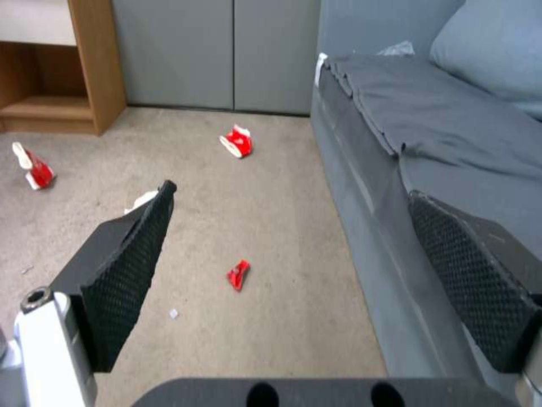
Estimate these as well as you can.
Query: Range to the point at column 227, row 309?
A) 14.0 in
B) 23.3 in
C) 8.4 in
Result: B
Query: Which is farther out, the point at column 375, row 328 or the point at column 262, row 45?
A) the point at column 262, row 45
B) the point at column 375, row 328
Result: A
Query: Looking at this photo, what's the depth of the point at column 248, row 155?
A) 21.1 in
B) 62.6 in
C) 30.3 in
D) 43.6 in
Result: D
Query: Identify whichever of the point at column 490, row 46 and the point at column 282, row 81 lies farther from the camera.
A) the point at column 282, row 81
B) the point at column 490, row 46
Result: A
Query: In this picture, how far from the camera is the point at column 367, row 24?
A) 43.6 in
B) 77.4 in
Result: A
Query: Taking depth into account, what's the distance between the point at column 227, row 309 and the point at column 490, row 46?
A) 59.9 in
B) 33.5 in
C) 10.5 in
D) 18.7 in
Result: B
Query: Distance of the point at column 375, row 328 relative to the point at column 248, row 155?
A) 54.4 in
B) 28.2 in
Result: B
